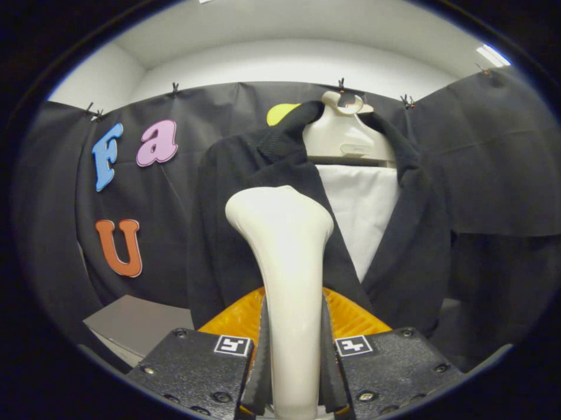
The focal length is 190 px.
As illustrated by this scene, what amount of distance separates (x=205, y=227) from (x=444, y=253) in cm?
32.1

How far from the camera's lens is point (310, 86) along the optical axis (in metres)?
0.692

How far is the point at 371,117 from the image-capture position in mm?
254

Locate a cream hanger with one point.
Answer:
(343, 135)

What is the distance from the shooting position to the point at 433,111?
1.714 feet

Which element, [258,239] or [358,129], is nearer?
[258,239]

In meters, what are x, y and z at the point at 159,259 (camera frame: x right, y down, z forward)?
(-0.485, 0.220, 0.621)

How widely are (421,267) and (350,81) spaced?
1022 mm

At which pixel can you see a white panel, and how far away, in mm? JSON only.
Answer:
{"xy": [364, 209], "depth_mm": 207}

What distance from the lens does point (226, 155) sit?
216 millimetres

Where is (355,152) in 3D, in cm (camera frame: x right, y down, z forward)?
(9.8, -8.8, 22.8)

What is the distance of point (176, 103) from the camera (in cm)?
64.3

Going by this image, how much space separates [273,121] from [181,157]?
38.5 cm

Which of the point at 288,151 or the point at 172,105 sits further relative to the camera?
the point at 172,105

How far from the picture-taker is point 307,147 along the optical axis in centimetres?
23.0

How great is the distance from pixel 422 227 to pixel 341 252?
0.120m

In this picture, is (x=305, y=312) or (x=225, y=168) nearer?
(x=305, y=312)

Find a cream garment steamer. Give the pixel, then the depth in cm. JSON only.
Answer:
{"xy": [287, 251], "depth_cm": 11.9}

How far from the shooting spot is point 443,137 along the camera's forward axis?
51.7 centimetres

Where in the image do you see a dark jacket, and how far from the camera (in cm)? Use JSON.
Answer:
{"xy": [233, 166], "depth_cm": 20.9}

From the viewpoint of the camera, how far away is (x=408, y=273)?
185mm
